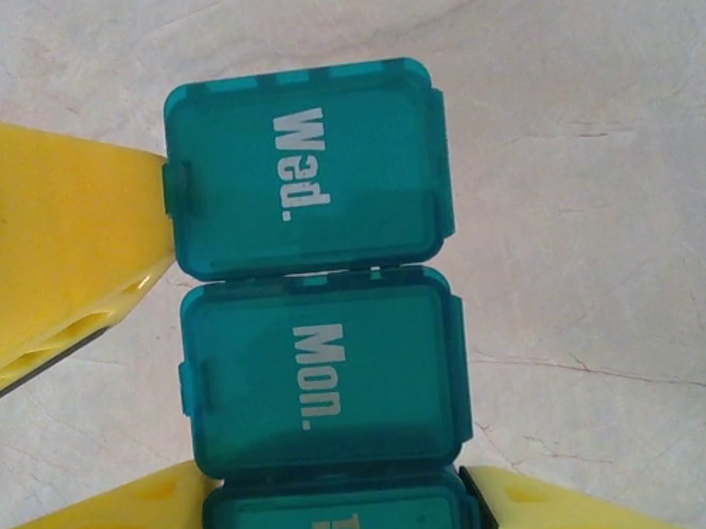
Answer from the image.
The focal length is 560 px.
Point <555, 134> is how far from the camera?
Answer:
8.0 inches
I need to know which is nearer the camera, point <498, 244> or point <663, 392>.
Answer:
point <663, 392>
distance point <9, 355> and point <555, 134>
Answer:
7.2 inches
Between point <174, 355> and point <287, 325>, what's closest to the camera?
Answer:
point <287, 325>
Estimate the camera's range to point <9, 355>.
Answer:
3.2 inches
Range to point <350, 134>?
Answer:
3.1 inches
